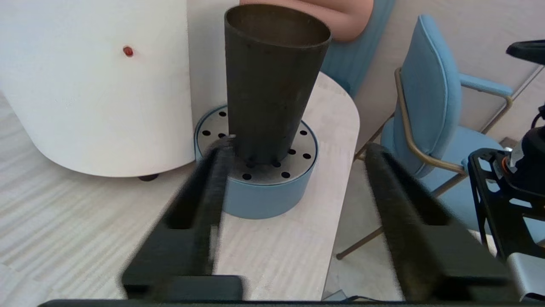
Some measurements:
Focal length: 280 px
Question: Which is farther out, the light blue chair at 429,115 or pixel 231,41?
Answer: Of the light blue chair at 429,115 and pixel 231,41, the one farther from the camera is the light blue chair at 429,115.

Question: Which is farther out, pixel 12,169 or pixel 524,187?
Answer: Of pixel 12,169 and pixel 524,187, the one farther from the camera is pixel 524,187.

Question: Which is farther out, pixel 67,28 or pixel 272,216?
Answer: Of pixel 67,28 and pixel 272,216, the one farther from the camera is pixel 272,216.

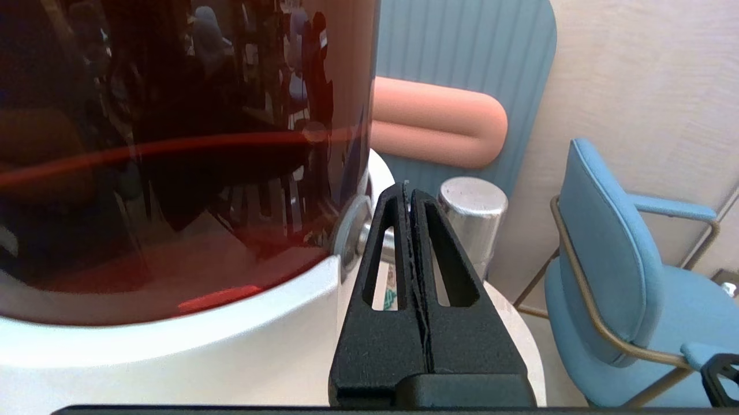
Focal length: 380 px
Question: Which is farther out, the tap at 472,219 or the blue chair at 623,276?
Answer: Of the tap at 472,219 and the blue chair at 623,276, the one farther from the camera is the blue chair.

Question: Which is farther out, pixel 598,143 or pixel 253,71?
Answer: Of pixel 598,143 and pixel 253,71, the one farther from the camera is pixel 598,143.

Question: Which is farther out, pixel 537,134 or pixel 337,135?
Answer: Of pixel 537,134 and pixel 337,135, the one farther from the camera is pixel 537,134.

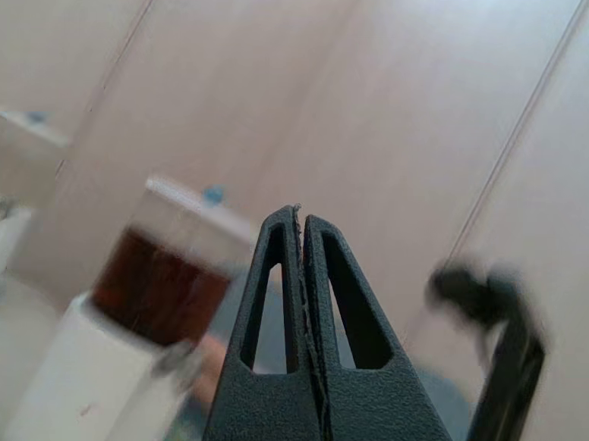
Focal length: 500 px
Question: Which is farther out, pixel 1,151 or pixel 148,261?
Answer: Of pixel 1,151 and pixel 148,261, the one farther from the camera is pixel 1,151.

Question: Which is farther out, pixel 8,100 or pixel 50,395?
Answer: Of pixel 8,100 and pixel 50,395, the one farther from the camera is pixel 8,100.

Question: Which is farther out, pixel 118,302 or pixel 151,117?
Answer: Of pixel 118,302 and pixel 151,117, the one farther from the camera is pixel 151,117.

